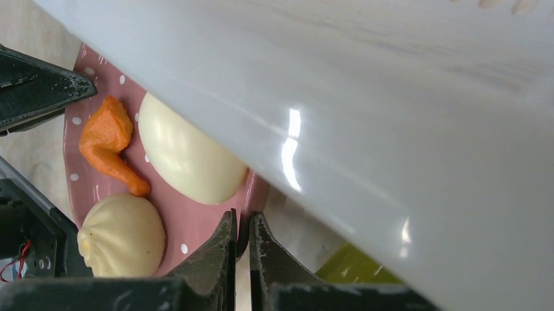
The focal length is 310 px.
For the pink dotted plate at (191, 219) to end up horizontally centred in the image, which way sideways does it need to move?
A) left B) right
B
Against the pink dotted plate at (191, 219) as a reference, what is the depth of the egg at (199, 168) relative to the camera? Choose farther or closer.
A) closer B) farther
A
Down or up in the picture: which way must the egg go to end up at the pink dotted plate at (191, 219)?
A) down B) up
A
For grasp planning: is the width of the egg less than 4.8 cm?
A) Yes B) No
A
